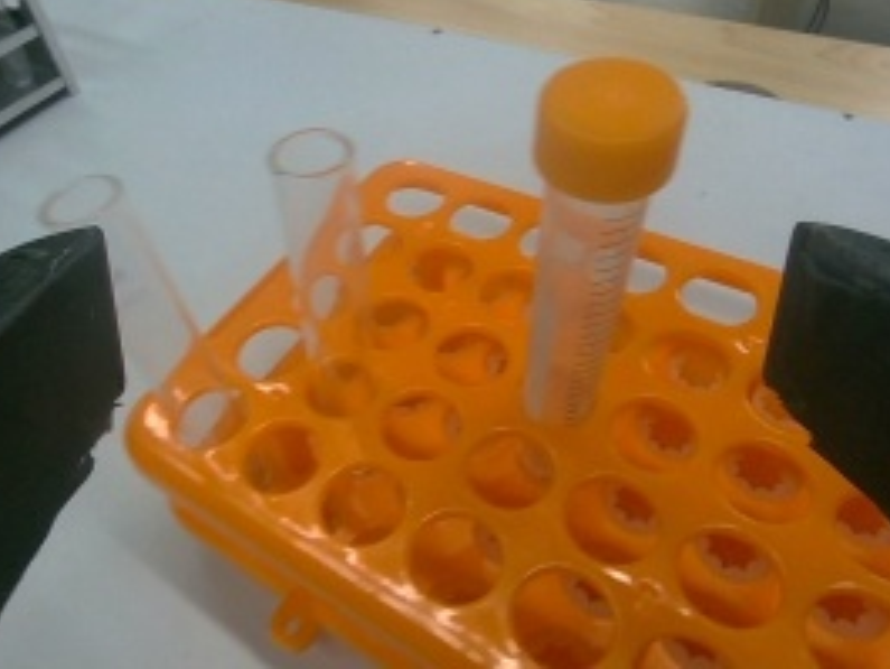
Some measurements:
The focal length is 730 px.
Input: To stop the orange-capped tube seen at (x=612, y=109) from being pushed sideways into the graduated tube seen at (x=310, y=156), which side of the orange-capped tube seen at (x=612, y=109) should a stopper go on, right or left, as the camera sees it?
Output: Left.
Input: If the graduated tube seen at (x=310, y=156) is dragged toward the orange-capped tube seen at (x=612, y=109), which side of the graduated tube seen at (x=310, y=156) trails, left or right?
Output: Left.
